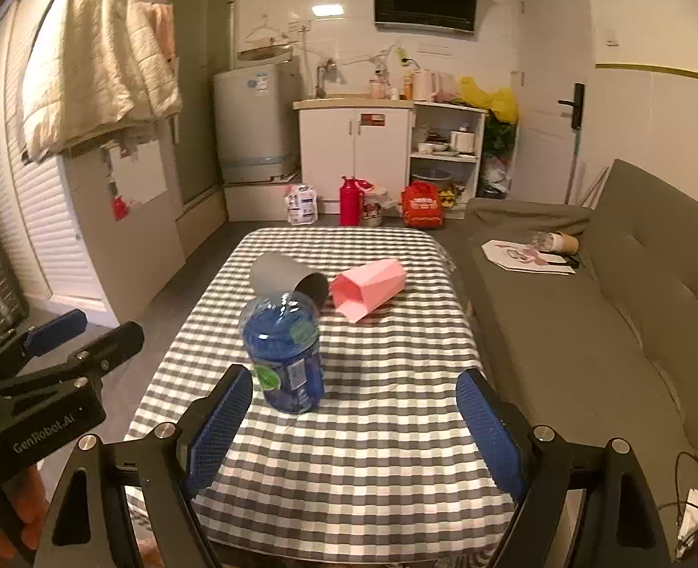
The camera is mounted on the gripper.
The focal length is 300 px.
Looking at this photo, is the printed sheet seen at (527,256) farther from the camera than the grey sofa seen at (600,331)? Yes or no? yes
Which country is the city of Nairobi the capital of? Kenya
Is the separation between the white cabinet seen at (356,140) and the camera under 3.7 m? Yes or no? yes
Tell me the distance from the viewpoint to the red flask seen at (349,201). around 1.647 m
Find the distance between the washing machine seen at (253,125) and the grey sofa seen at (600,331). around 2.036 m
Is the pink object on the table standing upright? No, the pink object is lying on its side.
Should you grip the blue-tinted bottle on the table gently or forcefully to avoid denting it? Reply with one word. Gently
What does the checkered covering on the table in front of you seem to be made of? It seems to be made of fabric.
